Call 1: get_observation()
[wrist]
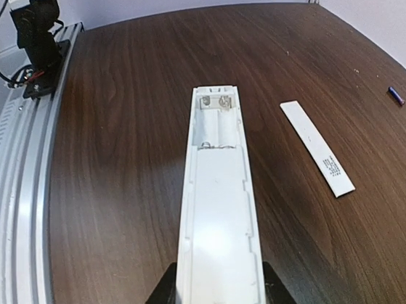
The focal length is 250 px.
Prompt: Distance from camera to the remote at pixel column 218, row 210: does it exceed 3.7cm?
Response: Yes.

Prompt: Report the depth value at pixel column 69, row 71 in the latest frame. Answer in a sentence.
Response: Pixel column 69, row 71 in the latest frame appears at a camera distance of 40.7cm.

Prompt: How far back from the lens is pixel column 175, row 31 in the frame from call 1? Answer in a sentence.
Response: The distance between the lens and pixel column 175, row 31 in the frame from call 1 is 47.4cm.

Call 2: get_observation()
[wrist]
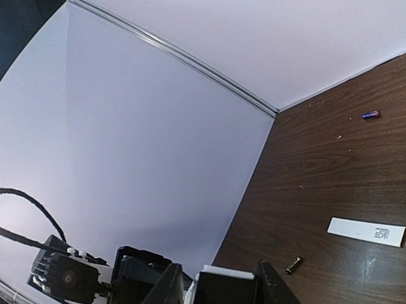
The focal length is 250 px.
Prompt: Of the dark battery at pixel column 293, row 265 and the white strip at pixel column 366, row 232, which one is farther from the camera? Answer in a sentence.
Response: Between the white strip at pixel column 366, row 232 and the dark battery at pixel column 293, row 265, the more distant from the lens is the dark battery.

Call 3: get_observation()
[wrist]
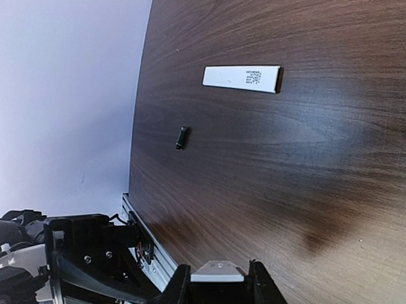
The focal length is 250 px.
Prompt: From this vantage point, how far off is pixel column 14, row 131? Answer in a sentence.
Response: As far as I can tell, pixel column 14, row 131 is 58.6cm from the camera.

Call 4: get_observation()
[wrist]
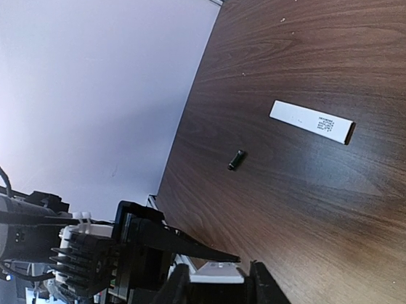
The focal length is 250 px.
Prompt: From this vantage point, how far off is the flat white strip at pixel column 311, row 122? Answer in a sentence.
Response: The distance from the camera to the flat white strip at pixel column 311, row 122 is 30.3cm.

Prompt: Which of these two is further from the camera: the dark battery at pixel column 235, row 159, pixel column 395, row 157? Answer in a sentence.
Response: Comparing how far the dark battery at pixel column 235, row 159 and pixel column 395, row 157 are from the camera, the farther is the dark battery at pixel column 235, row 159.

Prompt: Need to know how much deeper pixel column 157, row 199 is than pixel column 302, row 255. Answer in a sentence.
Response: Behind pixel column 302, row 255, at a greater camera distance, sits pixel column 157, row 199, by 49.4cm.

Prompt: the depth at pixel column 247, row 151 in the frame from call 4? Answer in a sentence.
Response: Pixel column 247, row 151 in the frame from call 4 appears at a camera distance of 42.1cm.

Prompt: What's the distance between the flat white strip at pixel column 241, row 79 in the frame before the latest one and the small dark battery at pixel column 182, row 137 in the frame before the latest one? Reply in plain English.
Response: Straight-line distance, the flat white strip at pixel column 241, row 79 in the frame before the latest one to the small dark battery at pixel column 182, row 137 in the frame before the latest one: 16.2cm.

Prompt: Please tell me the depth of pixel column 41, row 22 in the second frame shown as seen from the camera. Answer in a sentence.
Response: The range from the camera to pixel column 41, row 22 in the second frame shown is 225.0cm.

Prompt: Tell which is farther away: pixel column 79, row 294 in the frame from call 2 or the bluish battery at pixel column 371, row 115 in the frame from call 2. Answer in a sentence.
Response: Of pixel column 79, row 294 in the frame from call 2 and the bluish battery at pixel column 371, row 115 in the frame from call 2, the one sitting further away is the bluish battery at pixel column 371, row 115 in the frame from call 2.

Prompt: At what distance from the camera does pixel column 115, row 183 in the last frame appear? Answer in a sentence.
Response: The z-distance from the camera to pixel column 115, row 183 in the last frame is 76.9cm.

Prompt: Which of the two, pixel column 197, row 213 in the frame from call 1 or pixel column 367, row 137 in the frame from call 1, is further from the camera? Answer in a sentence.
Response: Depth comparison of pixel column 197, row 213 in the frame from call 1 and pixel column 367, row 137 in the frame from call 1: the farther is pixel column 367, row 137 in the frame from call 1.

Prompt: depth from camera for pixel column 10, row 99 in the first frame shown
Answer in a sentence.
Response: The picture puts pixel column 10, row 99 in the first frame shown at a depth of 36.6cm.

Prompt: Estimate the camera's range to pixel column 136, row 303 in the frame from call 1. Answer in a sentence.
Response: Pixel column 136, row 303 in the frame from call 1 sits 18.6cm from the camera.

